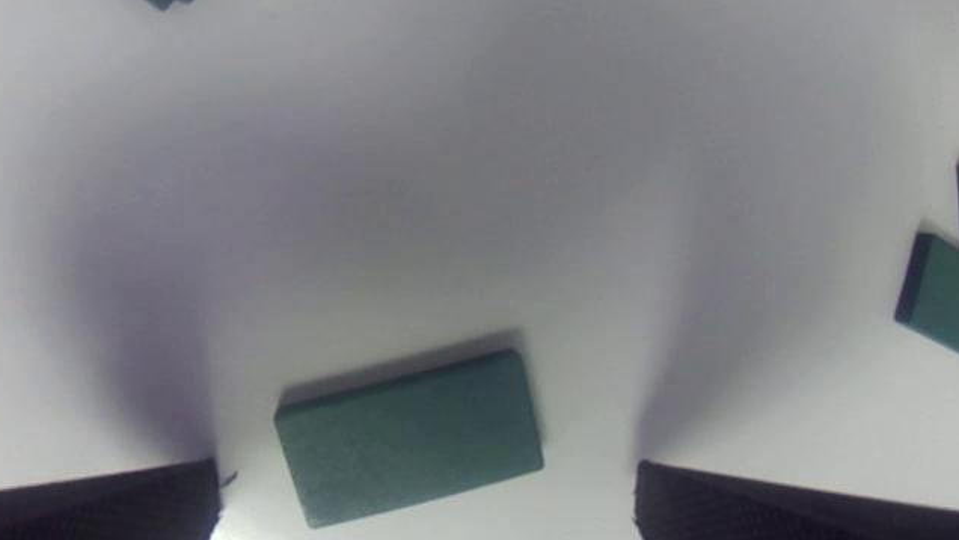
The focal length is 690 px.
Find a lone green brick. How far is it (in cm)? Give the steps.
Location: (407, 435)
Edges: (290, 470), (532, 408)
Span in pixels = √((532 - 290)² + (470 - 408)²) = 250 px
Actual span ≈ 4.2 cm
Depth = focal length × actual span / span in pixels = 690 × 4.2 / 250 = 11.6 cm
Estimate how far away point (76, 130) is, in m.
0.10
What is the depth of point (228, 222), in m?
0.11
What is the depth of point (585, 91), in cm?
11.4
